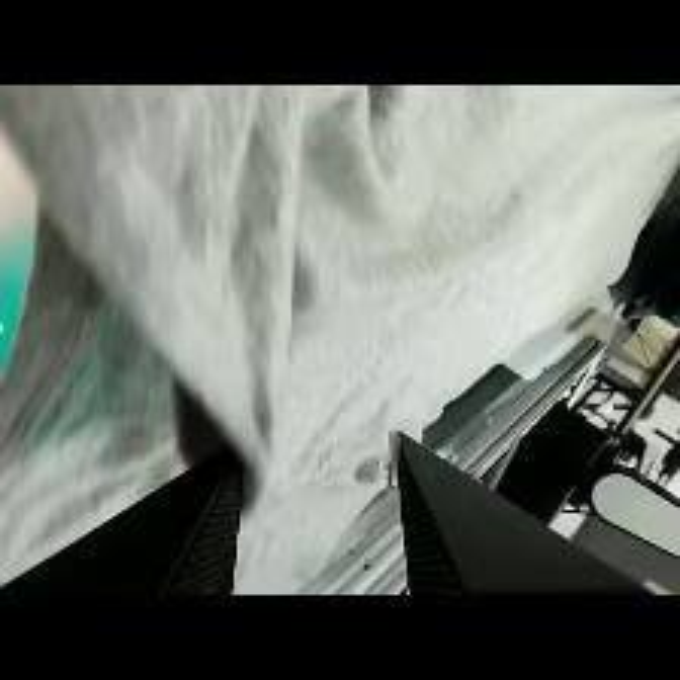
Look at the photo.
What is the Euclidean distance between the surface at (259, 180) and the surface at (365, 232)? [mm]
~83 mm

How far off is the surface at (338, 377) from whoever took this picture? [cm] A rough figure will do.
~36 cm

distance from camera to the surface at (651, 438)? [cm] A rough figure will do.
~321 cm

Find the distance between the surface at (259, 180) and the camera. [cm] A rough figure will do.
~23 cm

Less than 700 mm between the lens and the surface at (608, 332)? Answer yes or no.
no

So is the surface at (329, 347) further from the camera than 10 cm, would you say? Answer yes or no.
yes

